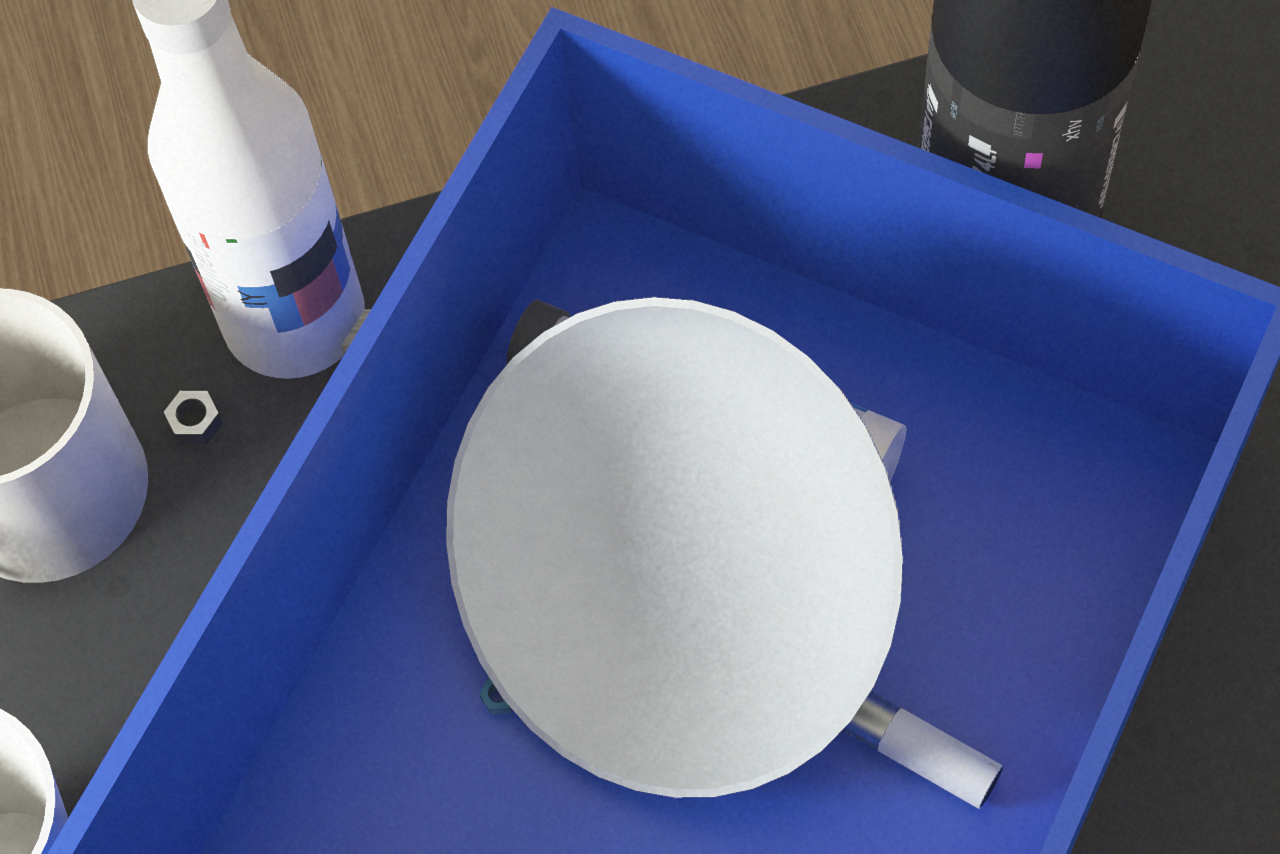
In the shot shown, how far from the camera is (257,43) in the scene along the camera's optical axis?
2.117 meters

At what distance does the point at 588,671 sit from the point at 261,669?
0.126 metres

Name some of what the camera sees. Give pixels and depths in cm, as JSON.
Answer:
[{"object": "battery", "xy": [925, 749], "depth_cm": 94.1}, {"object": "bottle", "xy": [248, 193], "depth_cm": 91.5}]

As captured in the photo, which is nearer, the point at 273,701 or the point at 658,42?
the point at 273,701

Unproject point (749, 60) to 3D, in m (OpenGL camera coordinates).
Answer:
(0.090, 0.300, -2.088)

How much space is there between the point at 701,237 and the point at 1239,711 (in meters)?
0.290

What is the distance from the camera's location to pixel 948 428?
1016mm

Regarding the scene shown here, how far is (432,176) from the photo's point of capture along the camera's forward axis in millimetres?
2054

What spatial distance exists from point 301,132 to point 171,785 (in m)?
0.238

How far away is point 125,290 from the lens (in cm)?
106.4

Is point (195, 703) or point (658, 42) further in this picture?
point (658, 42)

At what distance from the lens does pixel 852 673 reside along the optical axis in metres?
0.919

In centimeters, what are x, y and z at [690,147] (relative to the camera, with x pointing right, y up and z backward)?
(2.0, 11.0, -99.9)

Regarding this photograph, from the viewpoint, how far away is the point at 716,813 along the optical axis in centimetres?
95.3

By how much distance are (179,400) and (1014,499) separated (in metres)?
0.337

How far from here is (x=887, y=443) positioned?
962mm

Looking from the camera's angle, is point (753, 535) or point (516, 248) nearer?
point (753, 535)

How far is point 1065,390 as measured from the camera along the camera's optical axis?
3.350 ft
